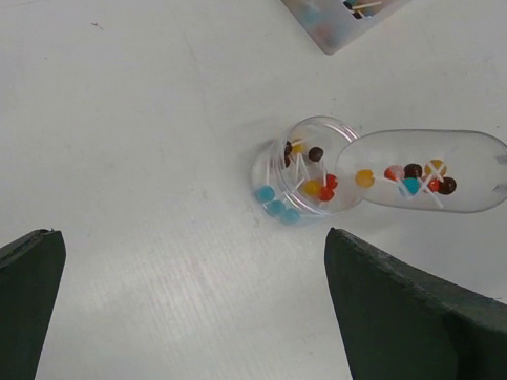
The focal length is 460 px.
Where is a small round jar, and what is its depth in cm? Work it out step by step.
Location: (299, 190)
Edge pixels: (304, 121), (307, 222)
Apparent size = sqrt((307 - 304)^2 + (222 - 121)^2) = 101 px
Physical size ≈ 8.7 cm
Distance from the camera = focal length * physical size / apparent size = 460 * 8.7 / 101 = 39.6 cm
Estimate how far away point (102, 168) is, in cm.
38.1
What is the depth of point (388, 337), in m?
0.10
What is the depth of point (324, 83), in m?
0.47
